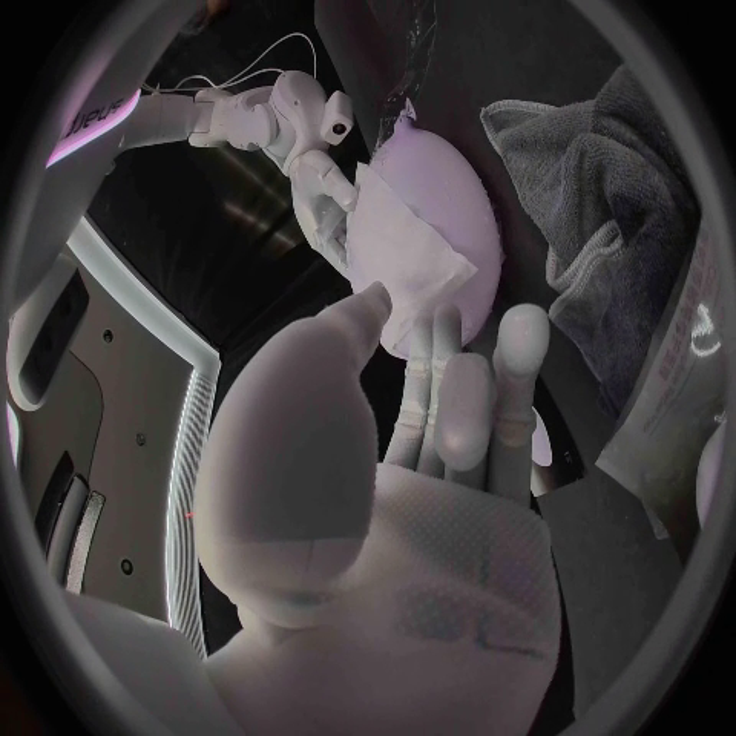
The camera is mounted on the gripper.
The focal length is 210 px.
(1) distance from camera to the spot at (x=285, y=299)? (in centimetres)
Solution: 117.1 cm
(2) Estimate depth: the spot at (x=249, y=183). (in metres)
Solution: 0.783 m
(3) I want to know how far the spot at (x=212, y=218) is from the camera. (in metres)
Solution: 0.809 m
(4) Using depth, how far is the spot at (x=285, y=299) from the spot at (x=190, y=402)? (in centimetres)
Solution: 83.2 cm
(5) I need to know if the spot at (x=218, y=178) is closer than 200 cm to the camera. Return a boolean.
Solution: true
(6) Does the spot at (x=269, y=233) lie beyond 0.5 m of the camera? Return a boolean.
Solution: true
